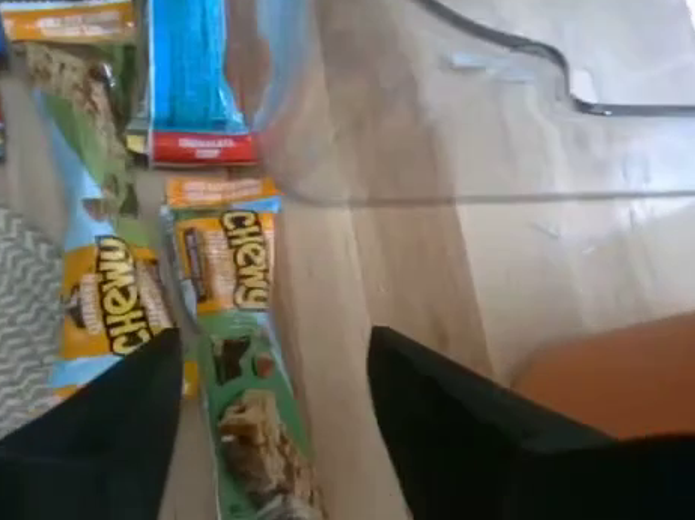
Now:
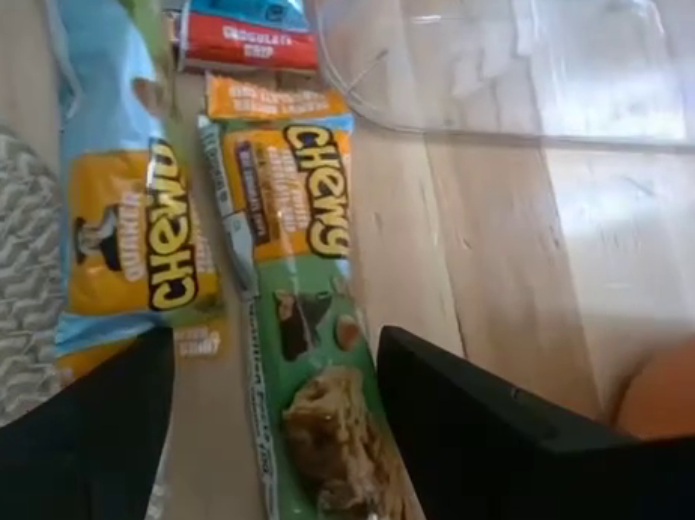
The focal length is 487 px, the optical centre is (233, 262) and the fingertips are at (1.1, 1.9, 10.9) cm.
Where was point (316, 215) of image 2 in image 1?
[241, 280]
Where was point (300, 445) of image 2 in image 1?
[229, 447]
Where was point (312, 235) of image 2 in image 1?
[236, 295]
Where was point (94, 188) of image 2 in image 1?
[69, 272]
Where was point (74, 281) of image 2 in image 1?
[62, 335]
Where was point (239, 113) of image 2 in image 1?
[191, 203]
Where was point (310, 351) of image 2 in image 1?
[235, 378]
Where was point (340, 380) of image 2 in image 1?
[258, 399]
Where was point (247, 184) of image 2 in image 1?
[191, 258]
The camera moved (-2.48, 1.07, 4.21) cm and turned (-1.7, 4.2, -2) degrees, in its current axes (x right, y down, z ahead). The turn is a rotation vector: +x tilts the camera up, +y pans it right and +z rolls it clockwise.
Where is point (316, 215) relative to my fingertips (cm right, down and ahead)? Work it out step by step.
In image 1: (241, 280)
Lens distortion: small
With the camera's turn undone = (241, 280) rotated by (1.7, -4.2, 2) degrees = (205, 265)
Shift in x = 205 - 316 = -111 px
Pixels from centre = 205 - 233 = -28 px
Depth = (focal length * move right - pixels from centre * move ahead) / shift = (487 * (-2.48) - (-28) * 4.21) / (-111) = (-1207.76 - (-117.88)) / (-111) = -1089.88 / (-111) = 9.8 cm
Right of the camera = (x - centre x) * depth / focal length = (316 - 233) * 9.8 / 487 = 1.7 cm
Down from the camera = (y - centre y) * depth / focal length = (215 - 262) * 9.8 / 487 = -0.9 cm
From the fingertips = (right, down, depth) - fingertips = (1.7, -0.9, 9.8) - (1.1, 1.9, 10.9) = (0.6, -2.8, -1.1) cm
Would the fingertips close on that exact spot? no
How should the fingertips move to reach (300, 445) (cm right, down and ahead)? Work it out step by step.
In image 1: (229, 447)
Lens distortion: small
With the camera's turn undone = (229, 447) rotated by (1.7, -4.2, 2) degrees = (187, 430)
Shift in x = 187 - 300 = -113 px
Pixels from centre = 187 - 233 = -46 px
Depth = (focal length * move right - pixels from centre * move ahead) / shift = (487 * (-2.48) - (-46) * 4.21) / (-113) = (-1207.76 - (-193.66)) / (-113) = -1014.1 / (-113) = 9.0 cm
Right of the camera = (x - centre x) * depth / focal length = (300 - 233) * 9.0 / 487 = 1.2 cm
Down from the camera = (y - centre y) * depth / focal length = (445 - 262) * 9.0 / 487 = 3.4 cm
From the fingertips = (right, down, depth) - fingertips = (1.2, 3.4, 9.0) - (1.1, 1.9, 10.9) = (0.1, 1.5, -1.9) cm
Would the fingertips close on that exact spot? yes
